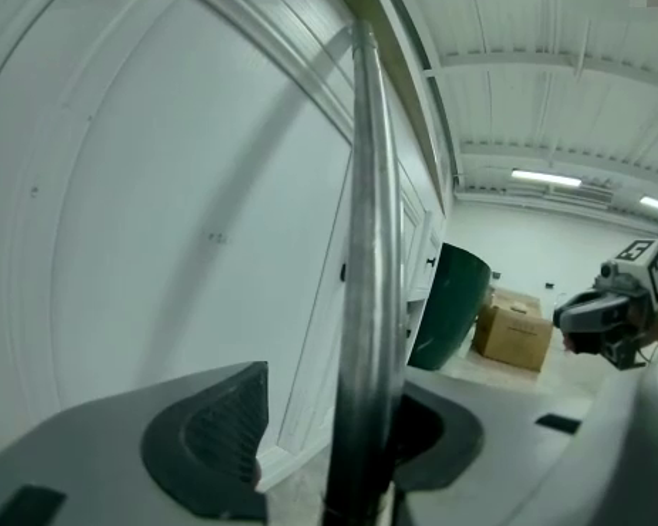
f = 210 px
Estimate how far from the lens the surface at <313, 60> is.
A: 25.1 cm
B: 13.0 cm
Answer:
B
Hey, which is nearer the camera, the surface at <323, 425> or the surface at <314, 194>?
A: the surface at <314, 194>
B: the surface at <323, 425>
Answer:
A
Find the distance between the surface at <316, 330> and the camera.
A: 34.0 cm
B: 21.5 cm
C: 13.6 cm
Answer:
B
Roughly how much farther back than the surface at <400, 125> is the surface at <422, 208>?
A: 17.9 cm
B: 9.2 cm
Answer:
A
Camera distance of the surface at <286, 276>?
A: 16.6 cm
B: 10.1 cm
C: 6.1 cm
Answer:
A
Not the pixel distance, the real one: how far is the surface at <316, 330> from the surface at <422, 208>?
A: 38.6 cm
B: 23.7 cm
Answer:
A
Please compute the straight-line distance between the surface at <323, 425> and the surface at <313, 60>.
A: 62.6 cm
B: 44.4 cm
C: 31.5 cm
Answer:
B
